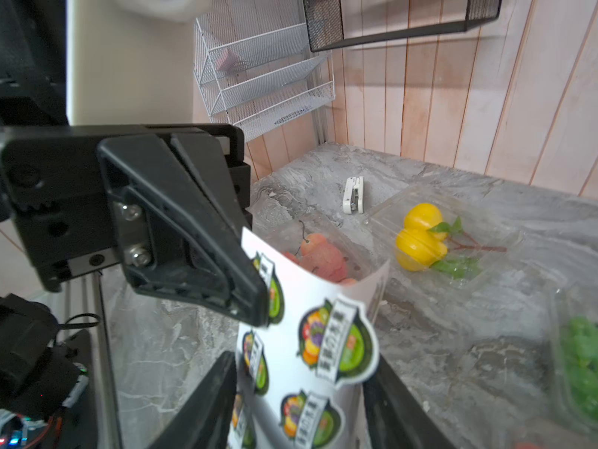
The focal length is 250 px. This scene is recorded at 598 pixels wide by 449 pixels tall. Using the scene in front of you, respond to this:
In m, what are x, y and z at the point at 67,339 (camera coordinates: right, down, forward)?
(-0.380, 0.176, 0.416)

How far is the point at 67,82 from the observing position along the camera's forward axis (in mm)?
104

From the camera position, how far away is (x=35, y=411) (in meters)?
0.30

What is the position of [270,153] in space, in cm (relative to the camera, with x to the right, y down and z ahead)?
(-8.8, -20.3, 77.0)

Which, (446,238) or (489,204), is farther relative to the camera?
(489,204)

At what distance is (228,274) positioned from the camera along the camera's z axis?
0.08 metres

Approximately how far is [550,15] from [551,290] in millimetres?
383

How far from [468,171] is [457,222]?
0.27 meters

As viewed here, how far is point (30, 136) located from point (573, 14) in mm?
616

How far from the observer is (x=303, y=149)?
2.769 ft

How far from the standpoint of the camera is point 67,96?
0.344 feet

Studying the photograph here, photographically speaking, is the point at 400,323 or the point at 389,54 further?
the point at 389,54

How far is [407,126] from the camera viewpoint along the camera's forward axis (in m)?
0.63

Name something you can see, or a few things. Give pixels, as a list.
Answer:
- white sticker sheet (306, 289)

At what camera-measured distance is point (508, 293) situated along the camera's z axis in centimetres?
32.0

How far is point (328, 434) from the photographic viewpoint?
0.238 ft

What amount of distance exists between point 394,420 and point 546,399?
0.29 metres

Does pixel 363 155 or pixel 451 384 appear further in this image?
pixel 363 155
